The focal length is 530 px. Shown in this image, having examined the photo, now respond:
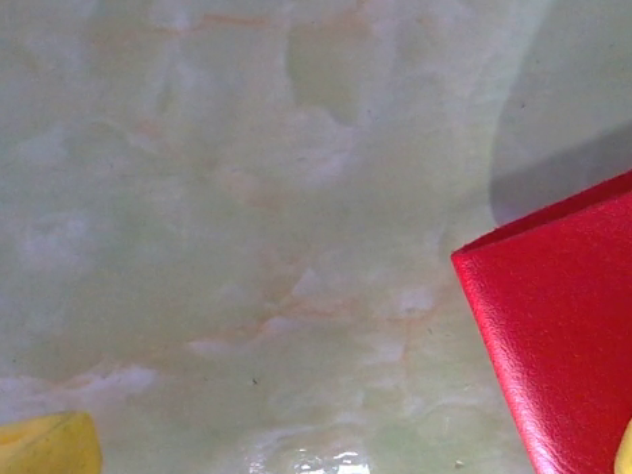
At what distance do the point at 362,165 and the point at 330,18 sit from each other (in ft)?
0.09

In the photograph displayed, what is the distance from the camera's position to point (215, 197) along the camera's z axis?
0.343 feet

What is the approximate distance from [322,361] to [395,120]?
4.9 centimetres

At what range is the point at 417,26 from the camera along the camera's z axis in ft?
0.32

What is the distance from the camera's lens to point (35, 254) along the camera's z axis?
0.11m

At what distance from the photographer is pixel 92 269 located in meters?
0.11

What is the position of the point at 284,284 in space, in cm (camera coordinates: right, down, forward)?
(-0.6, 0.9, 10.4)

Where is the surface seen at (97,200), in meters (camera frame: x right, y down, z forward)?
(-0.043, -0.007, 0.107)

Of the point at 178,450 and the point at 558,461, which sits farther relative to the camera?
the point at 178,450

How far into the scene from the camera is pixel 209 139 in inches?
4.08

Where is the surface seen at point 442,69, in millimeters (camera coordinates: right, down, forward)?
(24, -31, 98)

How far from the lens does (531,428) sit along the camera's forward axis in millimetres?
91

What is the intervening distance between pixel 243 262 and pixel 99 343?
0.112 ft

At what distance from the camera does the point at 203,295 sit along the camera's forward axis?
0.11m

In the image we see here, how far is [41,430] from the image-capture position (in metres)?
0.09

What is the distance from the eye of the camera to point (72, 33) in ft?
0.34

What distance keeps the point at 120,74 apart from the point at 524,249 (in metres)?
0.08

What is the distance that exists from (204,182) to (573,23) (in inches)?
2.97

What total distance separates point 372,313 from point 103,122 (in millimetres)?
64
